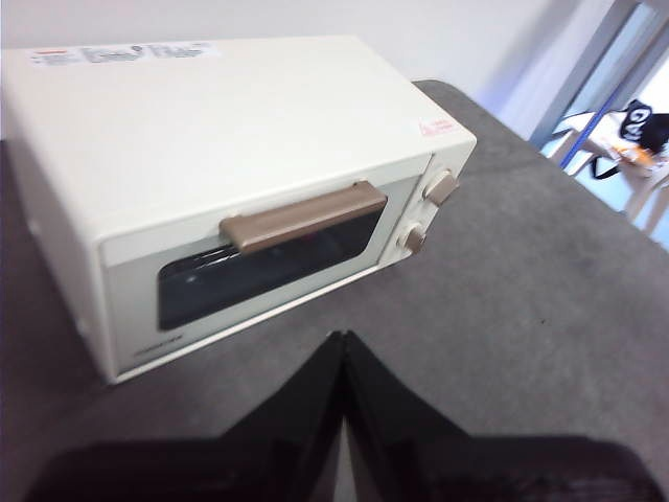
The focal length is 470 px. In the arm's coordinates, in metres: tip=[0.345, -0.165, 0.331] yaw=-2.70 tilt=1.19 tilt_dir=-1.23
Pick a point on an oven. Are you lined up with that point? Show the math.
Oven: at (241, 178)
Where the gripper would land if lowered vertically: below the image
Error right in the image: about -0.049 m
Error up in the image: about 0.209 m
Image right, in the arm's axes = (cos(yaw), sin(yaw)) = (cos(-2.70), sin(-2.70)) = (-0.904, -0.427)
Image up, in the arm's axes = (-sin(yaw), cos(yaw)) = (0.427, -0.904)
Move = error right * image right + error up * image up = -0.049 * (-0.904, -0.427) + 0.209 * (0.427, -0.904) = (0.134, -0.168) m
Goal = tip + move = (0.345, -0.165) + (0.134, -0.168) = (0.479, -0.333) m
Distance to move = sqrt(0.134^2 + (-0.168)^2) = 0.215 m
Lined up (within 0.02 m)? 0.215 >= 0.02, so no
